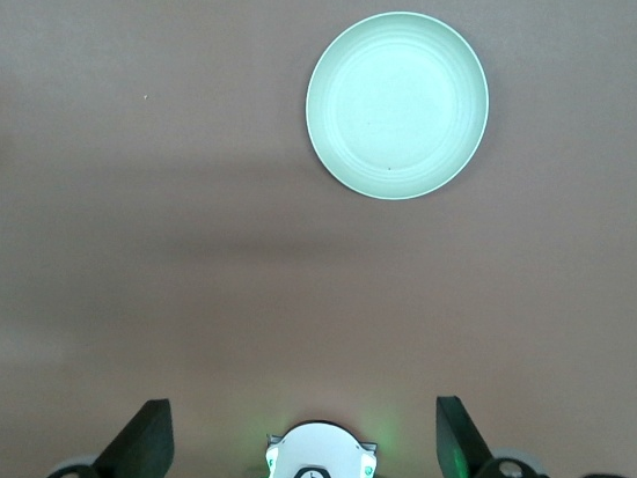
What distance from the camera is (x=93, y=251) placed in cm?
69.4

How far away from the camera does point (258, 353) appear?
713 millimetres

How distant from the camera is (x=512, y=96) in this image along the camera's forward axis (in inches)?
21.68

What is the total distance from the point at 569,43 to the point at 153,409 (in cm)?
59.5

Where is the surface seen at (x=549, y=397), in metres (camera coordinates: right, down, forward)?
(0.356, 0.245, 0.672)

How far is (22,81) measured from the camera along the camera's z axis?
2.057 ft

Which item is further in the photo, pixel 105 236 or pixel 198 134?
pixel 105 236

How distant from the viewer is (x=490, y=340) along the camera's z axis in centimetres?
65.6

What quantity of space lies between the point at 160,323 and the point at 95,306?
10.8 centimetres

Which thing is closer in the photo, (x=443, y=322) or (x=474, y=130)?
(x=474, y=130)

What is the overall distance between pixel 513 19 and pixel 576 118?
5.73 inches

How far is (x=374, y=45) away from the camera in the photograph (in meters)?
0.55

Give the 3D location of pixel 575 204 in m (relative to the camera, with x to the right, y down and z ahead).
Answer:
(0.341, -0.046, 0.580)

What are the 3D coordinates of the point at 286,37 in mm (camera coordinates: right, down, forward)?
(-40, -253, 565)

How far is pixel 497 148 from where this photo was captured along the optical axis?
0.57 meters

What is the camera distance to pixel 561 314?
629 mm

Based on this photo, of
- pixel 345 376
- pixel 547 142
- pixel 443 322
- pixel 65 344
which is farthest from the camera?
pixel 65 344

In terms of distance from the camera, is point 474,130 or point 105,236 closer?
point 474,130

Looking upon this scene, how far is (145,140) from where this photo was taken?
2.067 ft

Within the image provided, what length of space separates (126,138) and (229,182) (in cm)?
15.6

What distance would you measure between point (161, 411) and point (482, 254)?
0.55 meters

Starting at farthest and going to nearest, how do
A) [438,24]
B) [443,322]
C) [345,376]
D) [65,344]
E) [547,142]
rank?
[65,344], [345,376], [443,322], [547,142], [438,24]

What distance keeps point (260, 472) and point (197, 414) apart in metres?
0.16
